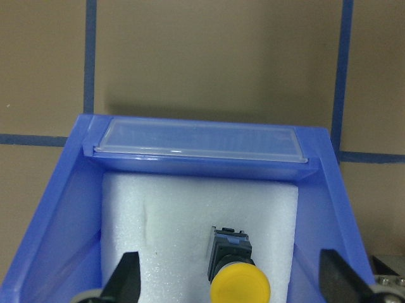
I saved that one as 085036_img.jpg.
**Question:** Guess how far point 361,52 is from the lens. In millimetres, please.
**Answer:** 274

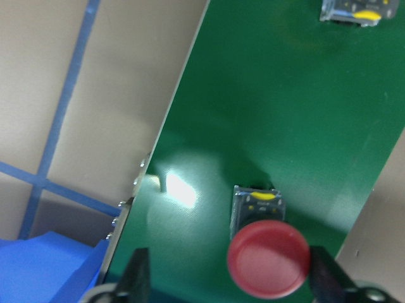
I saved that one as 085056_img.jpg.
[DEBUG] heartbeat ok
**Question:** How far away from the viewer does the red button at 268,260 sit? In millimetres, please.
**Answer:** 149

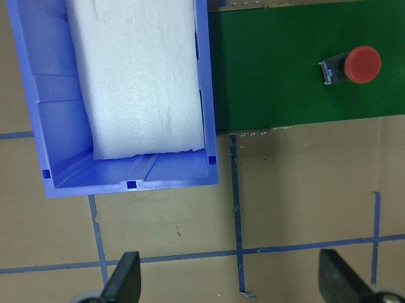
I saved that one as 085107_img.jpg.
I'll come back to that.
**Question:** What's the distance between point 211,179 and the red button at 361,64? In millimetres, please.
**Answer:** 219

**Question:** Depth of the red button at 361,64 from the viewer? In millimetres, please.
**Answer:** 337

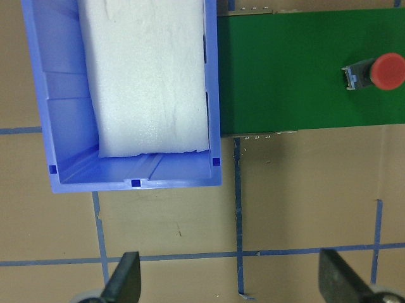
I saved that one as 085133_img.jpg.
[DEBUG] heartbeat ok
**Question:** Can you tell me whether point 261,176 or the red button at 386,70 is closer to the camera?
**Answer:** red button at 386,70

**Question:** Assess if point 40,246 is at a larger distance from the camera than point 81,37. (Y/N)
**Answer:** Y

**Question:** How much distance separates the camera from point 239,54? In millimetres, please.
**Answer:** 377

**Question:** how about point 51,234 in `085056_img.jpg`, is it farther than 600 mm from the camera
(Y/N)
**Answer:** N

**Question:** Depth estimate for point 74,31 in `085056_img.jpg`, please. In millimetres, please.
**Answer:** 256

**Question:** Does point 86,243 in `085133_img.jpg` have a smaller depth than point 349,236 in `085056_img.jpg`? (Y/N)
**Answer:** N

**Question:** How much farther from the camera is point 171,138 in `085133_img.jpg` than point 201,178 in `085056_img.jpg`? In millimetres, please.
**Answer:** 233

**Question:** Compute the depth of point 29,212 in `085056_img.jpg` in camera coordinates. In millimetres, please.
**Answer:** 287

